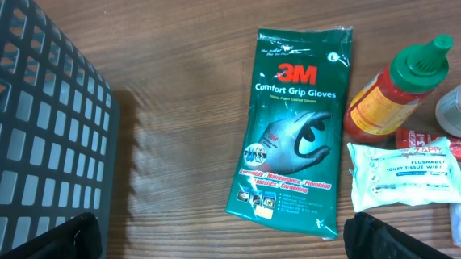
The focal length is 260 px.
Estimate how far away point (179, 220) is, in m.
0.364
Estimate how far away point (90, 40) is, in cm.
49.8
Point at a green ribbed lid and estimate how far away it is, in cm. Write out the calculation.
Pixel: (418, 68)
Endpoints: (416, 44), (433, 88)
Size in pixels = sqrt((433 - 416)**2 + (88 - 44)**2) = 47 px
Physical size ~ 3.9 cm
Distance from the camera = focal length * physical size / size in pixels = 260 * 3.9 / 47 = 21.6 cm
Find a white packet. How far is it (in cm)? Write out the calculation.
Pixel: (412, 177)
Endpoints: (410, 148), (413, 205)
Size in pixels = sqrt((413 - 410)**2 + (205 - 148)**2) = 57 px
Physical size ~ 6.5 cm
Distance from the camera = focal length * physical size / size in pixels = 260 * 6.5 / 57 = 29.6 cm
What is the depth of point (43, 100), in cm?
25.9
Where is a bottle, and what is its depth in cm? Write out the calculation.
Pixel: (383, 105)
Endpoints: (383, 69), (418, 104)
Size in pixels = sqrt((418 - 383)**2 + (104 - 69)**2) = 49 px
Physical size ~ 4.6 cm
Distance from the camera = focal length * physical size / size in pixels = 260 * 4.6 / 49 = 24.4 cm
